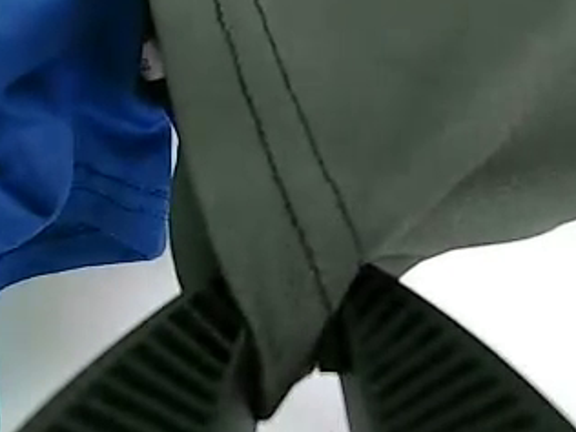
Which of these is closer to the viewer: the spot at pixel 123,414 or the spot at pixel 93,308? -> The closer one is the spot at pixel 123,414.
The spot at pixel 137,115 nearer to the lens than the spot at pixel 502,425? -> No
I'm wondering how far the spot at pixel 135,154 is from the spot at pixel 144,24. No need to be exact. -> It's about 4 cm.
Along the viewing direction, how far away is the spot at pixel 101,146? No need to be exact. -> The depth is 24 cm.
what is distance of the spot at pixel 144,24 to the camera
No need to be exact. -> Close to 21 cm.
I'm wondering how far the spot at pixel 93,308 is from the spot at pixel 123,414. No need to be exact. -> Roughly 18 cm in a straight line.
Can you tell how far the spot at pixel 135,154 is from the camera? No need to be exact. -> It's 24 cm away.
